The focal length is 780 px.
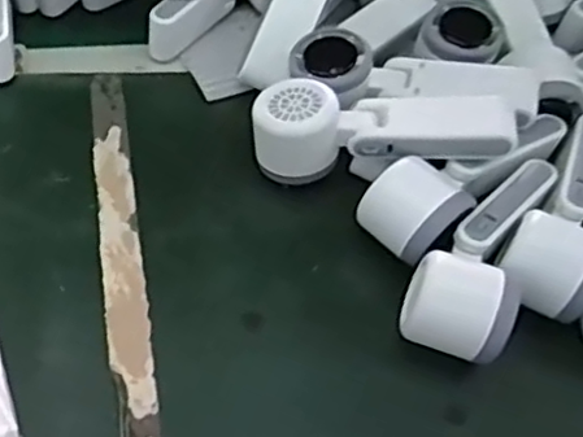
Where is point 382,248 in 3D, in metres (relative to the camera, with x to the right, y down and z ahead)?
(0.056, 0.021, 0.544)

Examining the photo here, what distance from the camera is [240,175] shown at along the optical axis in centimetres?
57.2

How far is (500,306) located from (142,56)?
33.5 cm

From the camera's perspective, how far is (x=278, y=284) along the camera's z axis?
51.9 cm

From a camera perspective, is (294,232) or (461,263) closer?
(461,263)

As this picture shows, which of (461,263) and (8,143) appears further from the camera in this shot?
(8,143)

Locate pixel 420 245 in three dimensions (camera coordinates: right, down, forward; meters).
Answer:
(0.076, 0.018, 0.514)

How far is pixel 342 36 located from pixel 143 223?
20.2 centimetres

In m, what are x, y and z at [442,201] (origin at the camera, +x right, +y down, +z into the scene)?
(0.088, -0.009, 0.514)

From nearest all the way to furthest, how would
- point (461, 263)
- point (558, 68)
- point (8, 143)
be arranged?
1. point (461, 263)
2. point (8, 143)
3. point (558, 68)

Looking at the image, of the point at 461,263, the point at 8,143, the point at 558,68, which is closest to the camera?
the point at 461,263

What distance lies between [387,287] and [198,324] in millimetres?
127

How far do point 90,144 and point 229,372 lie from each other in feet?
0.674

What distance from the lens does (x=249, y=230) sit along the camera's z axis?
0.543 meters

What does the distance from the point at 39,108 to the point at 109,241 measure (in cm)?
13.5

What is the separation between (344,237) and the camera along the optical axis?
551 millimetres

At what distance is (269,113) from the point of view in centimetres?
54.0

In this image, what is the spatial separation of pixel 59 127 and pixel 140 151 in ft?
0.213

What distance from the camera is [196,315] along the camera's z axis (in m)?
0.493

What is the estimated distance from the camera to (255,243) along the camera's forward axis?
536 millimetres

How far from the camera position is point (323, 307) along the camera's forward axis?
511 mm

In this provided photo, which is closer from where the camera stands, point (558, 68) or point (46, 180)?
point (46, 180)

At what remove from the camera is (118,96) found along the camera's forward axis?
594mm
